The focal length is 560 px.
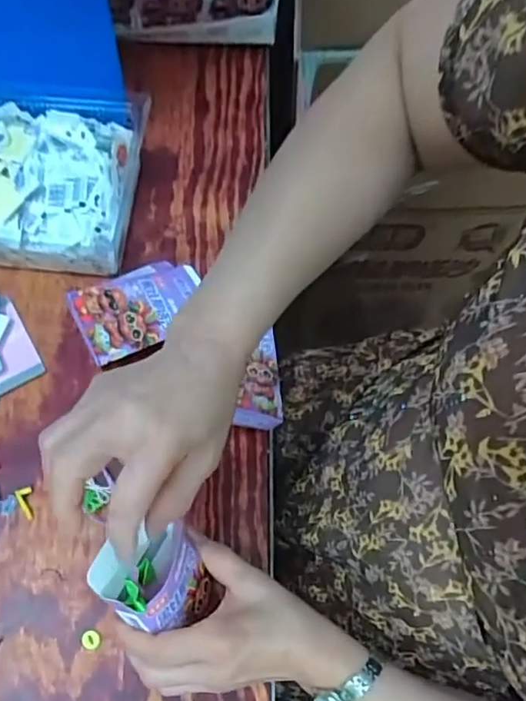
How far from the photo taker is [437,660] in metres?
0.379

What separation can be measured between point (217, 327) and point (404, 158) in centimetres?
14.3

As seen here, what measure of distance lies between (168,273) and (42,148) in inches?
6.77

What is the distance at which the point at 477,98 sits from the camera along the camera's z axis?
0.320 m

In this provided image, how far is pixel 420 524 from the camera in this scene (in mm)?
371

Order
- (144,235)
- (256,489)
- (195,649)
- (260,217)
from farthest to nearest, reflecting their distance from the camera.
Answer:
(144,235) > (256,489) > (260,217) > (195,649)

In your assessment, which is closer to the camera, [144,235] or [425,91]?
[425,91]

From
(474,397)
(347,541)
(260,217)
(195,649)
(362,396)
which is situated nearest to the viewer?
(474,397)

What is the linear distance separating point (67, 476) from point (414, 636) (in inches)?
10.98

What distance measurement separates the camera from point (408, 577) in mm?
372

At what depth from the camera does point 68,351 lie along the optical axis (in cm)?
52.2

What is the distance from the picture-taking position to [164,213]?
0.605m

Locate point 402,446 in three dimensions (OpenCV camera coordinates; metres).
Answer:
(0.096, 0.072, 0.401)

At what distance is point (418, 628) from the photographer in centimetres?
37.6

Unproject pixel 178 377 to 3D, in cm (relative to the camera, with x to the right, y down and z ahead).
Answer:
(-4.7, 1.8, 30.9)

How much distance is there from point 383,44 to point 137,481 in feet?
0.894

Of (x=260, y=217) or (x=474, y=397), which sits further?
(x=260, y=217)

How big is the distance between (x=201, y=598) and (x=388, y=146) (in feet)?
0.968

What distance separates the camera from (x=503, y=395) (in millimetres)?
260

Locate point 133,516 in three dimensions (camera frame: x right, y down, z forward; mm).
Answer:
(-70, 90, 283)

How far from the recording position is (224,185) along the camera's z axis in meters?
0.627

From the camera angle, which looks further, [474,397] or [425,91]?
[425,91]

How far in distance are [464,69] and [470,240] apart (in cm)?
58.7
